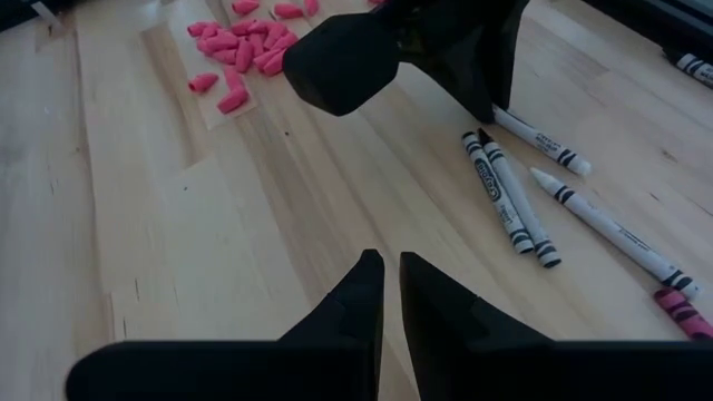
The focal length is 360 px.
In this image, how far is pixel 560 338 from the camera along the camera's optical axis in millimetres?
163

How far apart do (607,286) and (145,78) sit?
0.37m

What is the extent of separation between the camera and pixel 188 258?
0.22 meters

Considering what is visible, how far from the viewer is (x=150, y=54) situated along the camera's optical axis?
33.5cm

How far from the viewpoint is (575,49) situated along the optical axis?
9.72 inches

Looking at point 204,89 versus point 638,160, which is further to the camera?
point 204,89

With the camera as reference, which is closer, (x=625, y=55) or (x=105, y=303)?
(x=105, y=303)

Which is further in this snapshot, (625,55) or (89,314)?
(625,55)

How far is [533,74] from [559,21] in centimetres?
5.8

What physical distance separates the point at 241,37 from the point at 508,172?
0.25 metres

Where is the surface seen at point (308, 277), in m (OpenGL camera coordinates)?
(-0.029, -0.040, -0.198)

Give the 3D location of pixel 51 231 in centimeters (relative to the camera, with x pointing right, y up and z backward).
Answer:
(-21.3, -1.9, -24.8)

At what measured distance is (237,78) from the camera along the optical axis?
285 mm

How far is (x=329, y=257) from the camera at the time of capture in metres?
0.20

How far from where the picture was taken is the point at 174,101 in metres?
0.29

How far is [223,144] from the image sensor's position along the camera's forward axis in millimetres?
260

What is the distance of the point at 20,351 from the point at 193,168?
0.14 meters

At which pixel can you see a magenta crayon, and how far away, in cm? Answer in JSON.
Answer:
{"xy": [681, 310], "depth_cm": 15.7}
